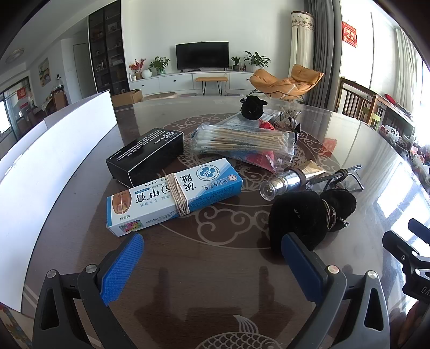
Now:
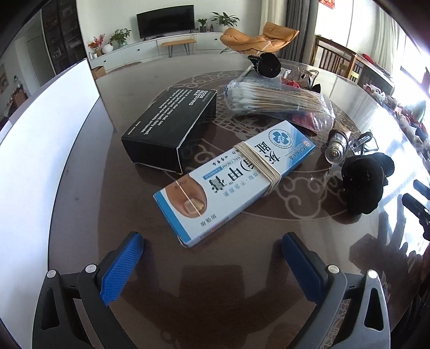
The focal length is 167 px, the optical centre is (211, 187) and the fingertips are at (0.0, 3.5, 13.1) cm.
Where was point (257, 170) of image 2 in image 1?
[170, 193]
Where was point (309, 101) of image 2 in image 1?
[265, 140]
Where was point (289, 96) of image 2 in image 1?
[247, 136]
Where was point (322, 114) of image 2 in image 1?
[278, 152]
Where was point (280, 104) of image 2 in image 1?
[232, 144]
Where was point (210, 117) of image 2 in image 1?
[174, 154]
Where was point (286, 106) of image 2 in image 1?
[238, 146]
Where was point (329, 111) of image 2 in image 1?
[289, 149]
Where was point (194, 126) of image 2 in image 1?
[149, 159]
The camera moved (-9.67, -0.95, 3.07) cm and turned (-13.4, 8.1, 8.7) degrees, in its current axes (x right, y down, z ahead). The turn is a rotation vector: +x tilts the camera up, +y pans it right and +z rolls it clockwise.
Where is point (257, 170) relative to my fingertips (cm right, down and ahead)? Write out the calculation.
Match in image 1: (170, 193)
Lens distortion: small
Without the rotation = (170, 193) rotated by (13.4, -8.1, -8.7) degrees = (141, 161)
Disparity in x = 141 − 257 = -116 px
Pixels from centre = 141 − 211 = -70 px
Depth = (focal length × move right − pixels from centre × move ahead) ÷ disparity = (167 × (-9.67) − (-70) × 3.07) ÷ (-116) = (-1614.89 − (-214.9)) ÷ (-116) = -1399.99 ÷ (-116) = 12.1 cm
Right of the camera = (x − centre x) × depth ÷ focal length = (257 − 211) × 12.1 ÷ 167 = 3.3 cm
Down from the camera = (y − centre y) × depth ÷ focal length = (170 − 187) × 12.1 ÷ 167 = -1.2 cm
From the fingertips = (right, down, depth) − fingertips = (3.3, -1.2, 12.1) − (0.0, 3.5, 13.1) = (3.3, -4.7, -1.0) cm
Between the fingers? no
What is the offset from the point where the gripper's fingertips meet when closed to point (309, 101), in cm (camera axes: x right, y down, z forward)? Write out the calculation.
Match in image 1: (265, 140)
Lens distortion: too large to triangulate
Depth ≈ 17.5 cm
Right of the camera ≈ 13.1 cm
Down from the camera ≈ -11.6 cm
From the fingertips = (right, down, depth) − fingertips = (13.1, -11.6, 17.5) − (0.0, 3.5, 13.1) = (13.1, -15.1, 4.4) cm
Between the fingers? no
